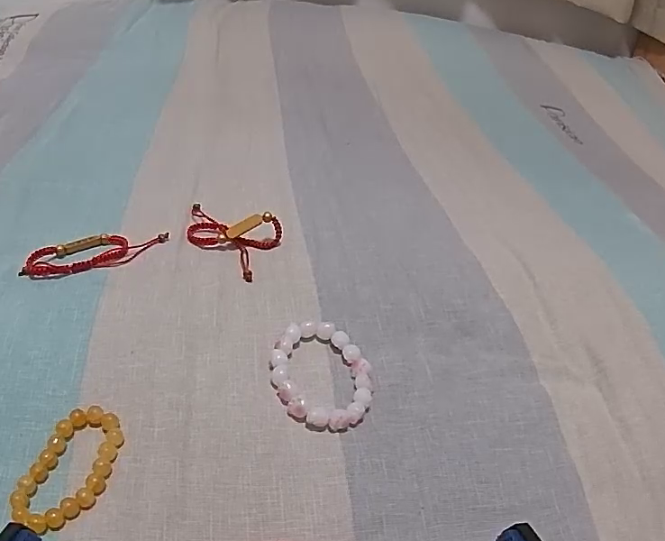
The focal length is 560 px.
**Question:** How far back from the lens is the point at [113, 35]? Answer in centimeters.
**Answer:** 92.9

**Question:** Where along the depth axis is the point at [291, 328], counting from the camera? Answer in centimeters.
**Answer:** 35.0

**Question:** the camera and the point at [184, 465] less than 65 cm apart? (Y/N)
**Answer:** Y

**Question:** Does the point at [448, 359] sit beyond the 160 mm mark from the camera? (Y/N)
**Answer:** Y

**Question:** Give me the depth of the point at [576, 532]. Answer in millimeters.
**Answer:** 272

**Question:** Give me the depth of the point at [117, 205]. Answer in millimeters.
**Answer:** 466

